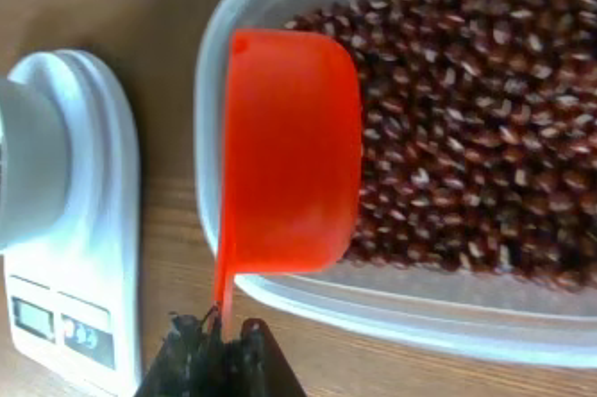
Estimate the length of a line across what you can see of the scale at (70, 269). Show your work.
Real span ≈ 22.0 cm
Edge pixels: (70, 50), (72, 379)
Span in the image = √((72 - 70)² + (379 - 50)²) = 329 px
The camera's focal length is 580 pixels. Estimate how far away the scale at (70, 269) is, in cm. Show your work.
Distance = focal length × real span / span in the image = 580 × 22.0 / 329 = 38.8 cm
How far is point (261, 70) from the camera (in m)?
0.118
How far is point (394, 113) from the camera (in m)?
0.191
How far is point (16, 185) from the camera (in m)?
0.316
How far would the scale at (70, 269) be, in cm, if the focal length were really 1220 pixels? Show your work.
Distance = focal length × real span / span in the image = 1220 × 22.0 / 329 = 81.6 cm
